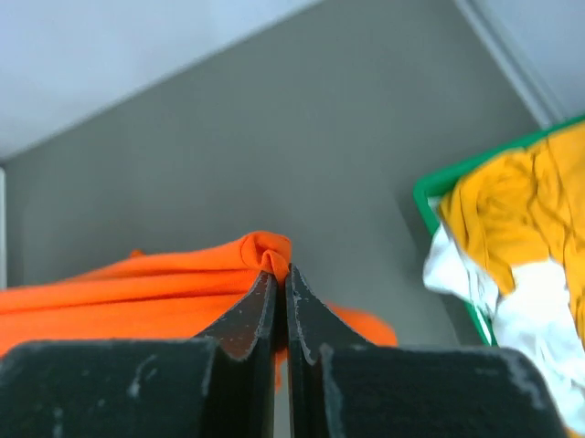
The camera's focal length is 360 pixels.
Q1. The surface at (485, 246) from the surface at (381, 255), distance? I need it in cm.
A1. I get 12.4 cm.

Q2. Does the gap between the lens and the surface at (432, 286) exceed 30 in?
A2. No

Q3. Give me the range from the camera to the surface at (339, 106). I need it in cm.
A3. Estimated at 50.7 cm.

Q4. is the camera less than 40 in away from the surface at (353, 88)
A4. Yes

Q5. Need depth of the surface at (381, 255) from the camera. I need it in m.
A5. I'd estimate 0.439 m.

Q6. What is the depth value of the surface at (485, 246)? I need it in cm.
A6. The camera is 34.4 cm from the surface at (485, 246).

